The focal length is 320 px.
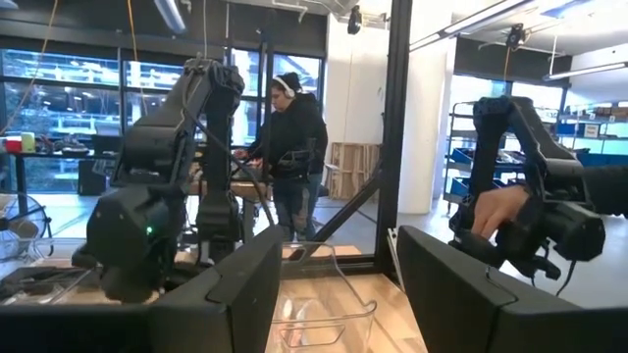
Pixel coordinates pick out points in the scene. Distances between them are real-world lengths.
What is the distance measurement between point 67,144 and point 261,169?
276.9cm

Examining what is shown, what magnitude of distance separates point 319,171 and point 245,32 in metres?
2.622

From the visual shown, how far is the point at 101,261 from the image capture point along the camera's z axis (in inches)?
12.85

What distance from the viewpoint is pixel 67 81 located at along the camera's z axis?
140.86 inches

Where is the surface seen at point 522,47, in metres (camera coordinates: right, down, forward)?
(3.014, -1.929, 4.592)

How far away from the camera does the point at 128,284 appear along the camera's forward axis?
35.1 centimetres

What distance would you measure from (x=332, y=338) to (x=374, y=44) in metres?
4.705

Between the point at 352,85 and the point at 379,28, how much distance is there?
0.879 m

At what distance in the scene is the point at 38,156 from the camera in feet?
10.682

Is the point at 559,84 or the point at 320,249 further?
the point at 559,84

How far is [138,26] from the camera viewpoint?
367.2cm

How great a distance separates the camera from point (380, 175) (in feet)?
2.277

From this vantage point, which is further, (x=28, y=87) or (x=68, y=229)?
(x=28, y=87)

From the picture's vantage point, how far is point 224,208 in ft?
1.983

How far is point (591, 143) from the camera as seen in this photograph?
4.187 meters

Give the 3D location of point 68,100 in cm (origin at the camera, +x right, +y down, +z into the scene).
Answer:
(-283.2, -90.4, 359.2)

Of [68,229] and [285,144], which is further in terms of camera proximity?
[68,229]

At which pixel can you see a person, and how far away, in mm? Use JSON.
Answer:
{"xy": [293, 147], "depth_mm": 2097}
